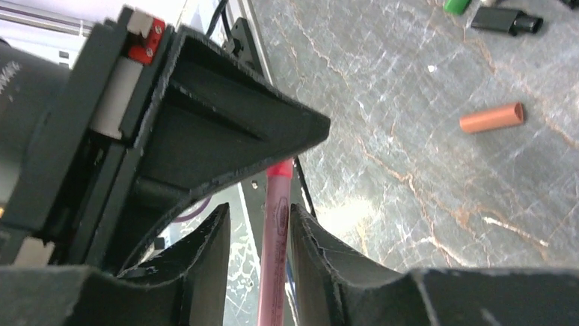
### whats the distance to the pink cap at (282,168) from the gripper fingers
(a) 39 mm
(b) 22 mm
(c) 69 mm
(b)

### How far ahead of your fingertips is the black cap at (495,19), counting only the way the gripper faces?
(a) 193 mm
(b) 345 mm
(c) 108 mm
(c)

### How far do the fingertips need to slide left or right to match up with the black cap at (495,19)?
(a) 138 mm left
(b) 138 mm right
(b)

